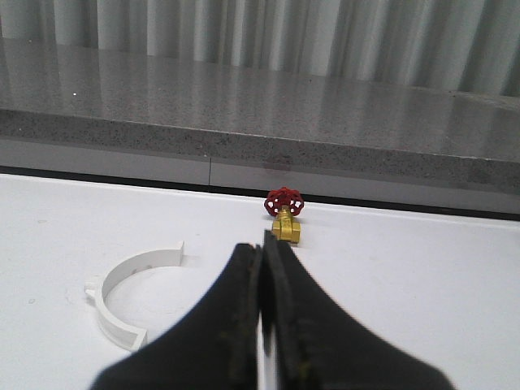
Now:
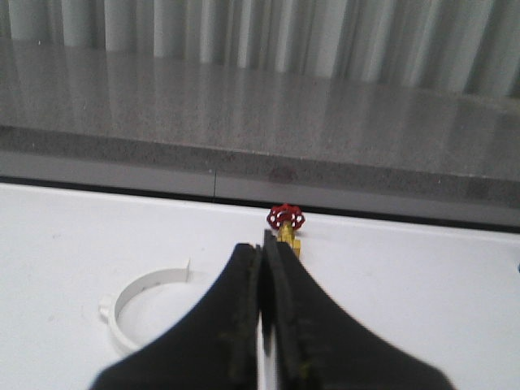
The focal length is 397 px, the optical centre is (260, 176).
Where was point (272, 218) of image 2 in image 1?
[270, 204]
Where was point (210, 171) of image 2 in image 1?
[204, 157]
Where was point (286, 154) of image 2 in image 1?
[283, 138]
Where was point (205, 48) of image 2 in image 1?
[199, 45]
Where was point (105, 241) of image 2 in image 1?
[93, 226]
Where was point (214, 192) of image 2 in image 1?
[209, 181]
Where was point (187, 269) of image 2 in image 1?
[181, 251]
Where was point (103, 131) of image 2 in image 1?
[93, 115]
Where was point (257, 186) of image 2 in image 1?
[254, 173]
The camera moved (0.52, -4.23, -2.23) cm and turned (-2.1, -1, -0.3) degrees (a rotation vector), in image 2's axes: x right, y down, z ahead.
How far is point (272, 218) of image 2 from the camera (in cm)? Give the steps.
Same point in image 1: (270, 204)
Lens distortion: small
Without the rotation = (270, 204) rotated by (2.1, 1, 0.3) degrees = (277, 189)
Shift in y = 189 - 218 = -29 px
Pixels from centre = 189 - 176 = 13 px
Depth = (focal length * move down - pixels from centre * move ahead) / shift = (397 * (-4.23) - 13 * (-2.23)) / (-29) = (-1679.31 - (-28.99)) / (-29) = -1650.32 / (-29) = 56.9 cm
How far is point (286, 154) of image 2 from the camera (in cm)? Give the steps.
Same point in image 1: (283, 138)
Lens distortion: small
Without the rotation = (283, 138) rotated by (2.1, 1, 0.3) degrees = (290, 123)
Shift in y = 123 - 154 = -31 px
Pixels from centre = 123 - 176 = -53 px
Depth = (focal length * move down - pixels from centre * move ahead) / shift = (397 * (-4.23) - (-53) * (-2.23)) / (-31) = (-1679.31 - 118.19) / (-31) = -1797.5 / (-31) = 58.0 cm
